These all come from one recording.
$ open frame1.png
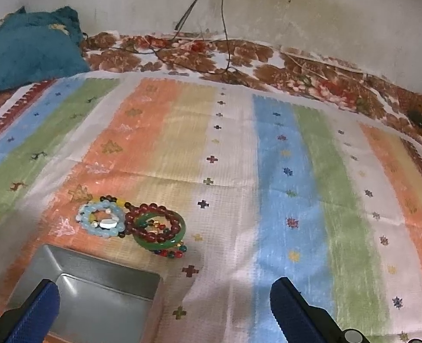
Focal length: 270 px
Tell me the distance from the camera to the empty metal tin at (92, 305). Approx. 245 millimeters
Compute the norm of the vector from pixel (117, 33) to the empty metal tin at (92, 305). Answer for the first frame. Approx. 1060 millimeters
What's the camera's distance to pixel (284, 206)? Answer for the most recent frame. Approx. 408 millimeters
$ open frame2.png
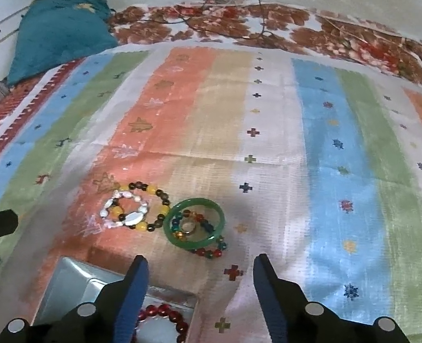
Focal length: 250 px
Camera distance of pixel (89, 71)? Approx. 601 millimeters
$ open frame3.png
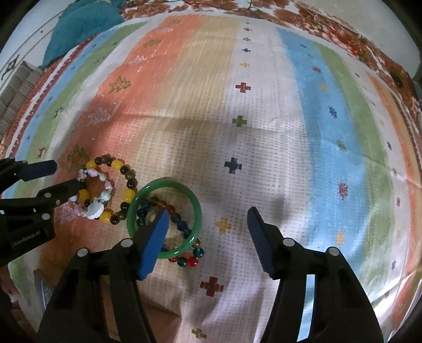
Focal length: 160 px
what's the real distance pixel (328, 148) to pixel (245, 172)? Approx. 116 millimeters
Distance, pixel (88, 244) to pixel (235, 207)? Approx. 162 millimeters
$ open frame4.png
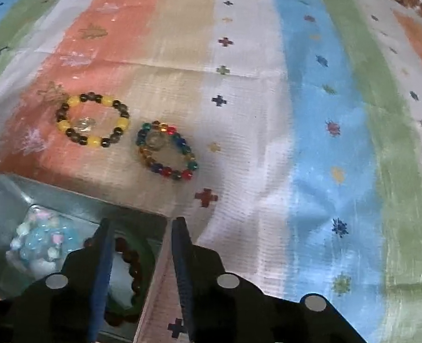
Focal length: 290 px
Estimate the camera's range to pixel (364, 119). Approx. 328 millimeters
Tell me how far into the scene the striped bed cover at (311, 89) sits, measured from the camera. Approx. 335 millimeters
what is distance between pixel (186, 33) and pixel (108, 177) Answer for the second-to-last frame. Approx. 320 millimeters
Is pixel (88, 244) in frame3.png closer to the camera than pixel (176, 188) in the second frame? Yes
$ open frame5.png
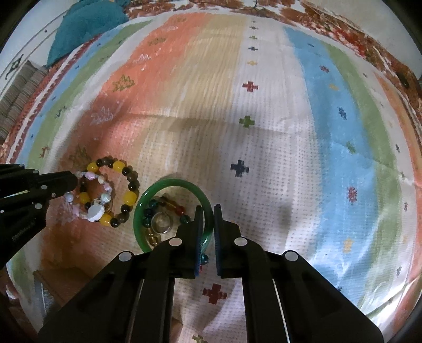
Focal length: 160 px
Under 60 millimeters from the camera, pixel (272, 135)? No
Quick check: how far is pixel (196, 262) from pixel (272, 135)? Approx. 136 millimeters
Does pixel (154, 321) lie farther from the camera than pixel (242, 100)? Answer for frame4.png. No
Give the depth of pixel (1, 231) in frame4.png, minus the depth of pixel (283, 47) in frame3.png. -54 millimeters
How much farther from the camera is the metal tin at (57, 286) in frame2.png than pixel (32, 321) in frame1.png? 121 millimeters
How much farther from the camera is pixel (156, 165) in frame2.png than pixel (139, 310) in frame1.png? 104 millimeters
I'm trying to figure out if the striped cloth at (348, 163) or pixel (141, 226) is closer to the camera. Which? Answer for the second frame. Pixel (141, 226)
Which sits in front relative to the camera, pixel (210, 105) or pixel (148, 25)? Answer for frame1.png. Pixel (210, 105)
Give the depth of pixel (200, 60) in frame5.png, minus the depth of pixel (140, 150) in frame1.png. -274 millimeters
